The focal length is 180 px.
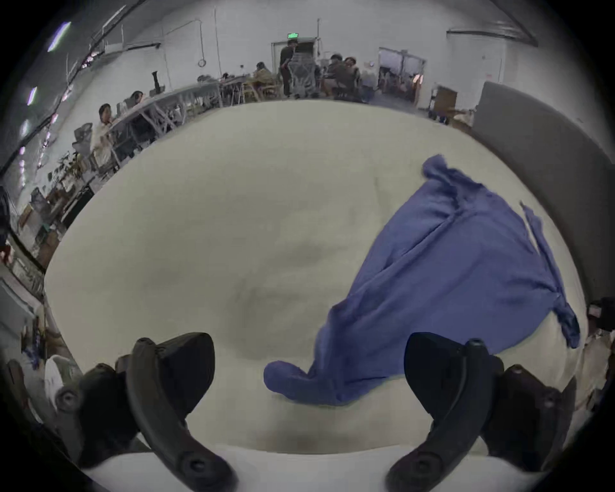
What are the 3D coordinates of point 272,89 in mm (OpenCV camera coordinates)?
(-982, -4384, 3787)

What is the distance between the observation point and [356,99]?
10.866 feet

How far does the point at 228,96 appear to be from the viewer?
328.2 centimetres

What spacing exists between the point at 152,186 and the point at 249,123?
1.407ft

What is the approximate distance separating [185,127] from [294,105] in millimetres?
608

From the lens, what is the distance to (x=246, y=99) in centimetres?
336.9

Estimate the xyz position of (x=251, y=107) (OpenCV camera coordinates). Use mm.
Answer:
(-333, -817, 837)

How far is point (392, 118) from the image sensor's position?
69.2cm

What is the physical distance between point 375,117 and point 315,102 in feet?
1.418

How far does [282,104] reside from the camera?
826 mm

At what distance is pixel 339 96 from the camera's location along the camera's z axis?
10.323 feet

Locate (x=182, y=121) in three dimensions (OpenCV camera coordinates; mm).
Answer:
(-835, -833, 833)

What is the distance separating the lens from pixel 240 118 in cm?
64.9

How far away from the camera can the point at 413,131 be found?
56.0 centimetres

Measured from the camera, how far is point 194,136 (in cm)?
54.7
